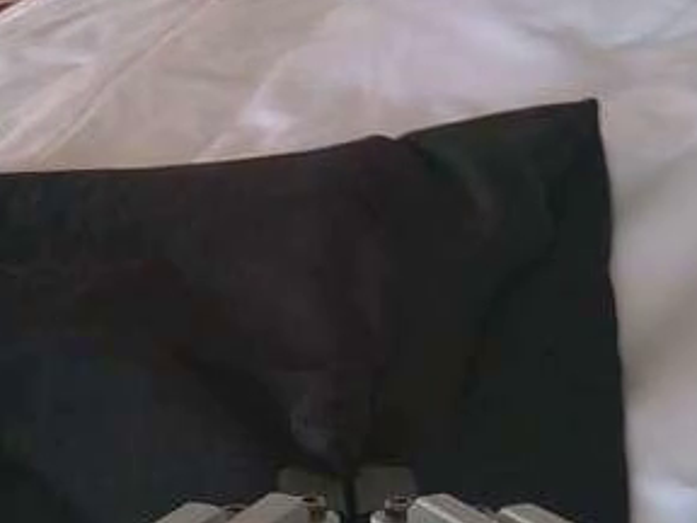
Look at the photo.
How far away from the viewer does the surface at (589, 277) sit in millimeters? 319
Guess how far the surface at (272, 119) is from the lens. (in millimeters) 522
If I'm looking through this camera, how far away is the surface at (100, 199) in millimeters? 404
